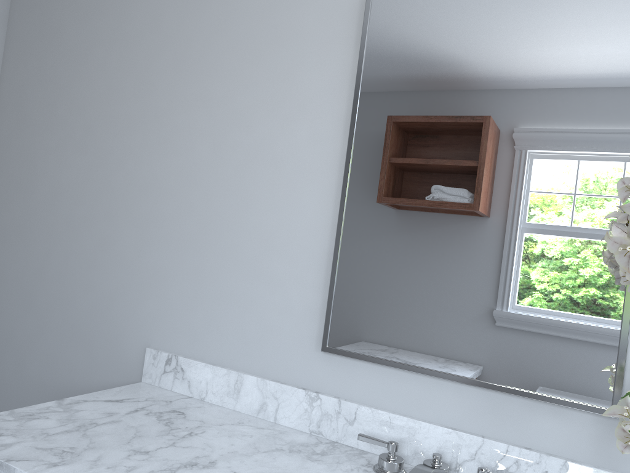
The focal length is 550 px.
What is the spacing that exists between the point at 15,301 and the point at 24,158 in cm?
55

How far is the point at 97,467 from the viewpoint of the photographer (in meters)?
1.09

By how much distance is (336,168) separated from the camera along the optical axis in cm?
150

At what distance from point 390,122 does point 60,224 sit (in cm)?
129

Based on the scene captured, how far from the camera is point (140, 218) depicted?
5.95 feet

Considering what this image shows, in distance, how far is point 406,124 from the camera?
1386mm

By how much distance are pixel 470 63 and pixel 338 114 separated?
371 millimetres

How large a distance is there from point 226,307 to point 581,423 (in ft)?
3.18

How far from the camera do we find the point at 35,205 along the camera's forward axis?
207 cm

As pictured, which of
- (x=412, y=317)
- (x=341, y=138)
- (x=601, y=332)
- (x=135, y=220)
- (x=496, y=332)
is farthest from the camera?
(x=135, y=220)

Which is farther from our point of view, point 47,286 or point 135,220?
point 47,286

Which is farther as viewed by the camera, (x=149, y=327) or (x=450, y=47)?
(x=149, y=327)

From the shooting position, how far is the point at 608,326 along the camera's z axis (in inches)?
45.1

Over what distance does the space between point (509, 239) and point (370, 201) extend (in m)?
0.36

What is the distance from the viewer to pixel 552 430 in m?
1.20

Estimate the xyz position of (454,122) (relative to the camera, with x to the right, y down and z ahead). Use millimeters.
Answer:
(340, -277, 1330)

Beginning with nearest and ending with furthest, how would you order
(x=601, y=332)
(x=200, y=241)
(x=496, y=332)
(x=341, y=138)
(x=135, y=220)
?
(x=601, y=332) < (x=496, y=332) < (x=341, y=138) < (x=200, y=241) < (x=135, y=220)

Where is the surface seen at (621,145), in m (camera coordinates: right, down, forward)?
(0.65, -0.19, 1.16)

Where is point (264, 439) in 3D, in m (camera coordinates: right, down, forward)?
(-0.13, 0.51, 1.37)

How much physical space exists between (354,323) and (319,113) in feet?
1.94

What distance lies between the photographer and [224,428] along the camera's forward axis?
1.41 metres

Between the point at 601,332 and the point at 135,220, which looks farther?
the point at 135,220

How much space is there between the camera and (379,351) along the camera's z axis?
1371 mm
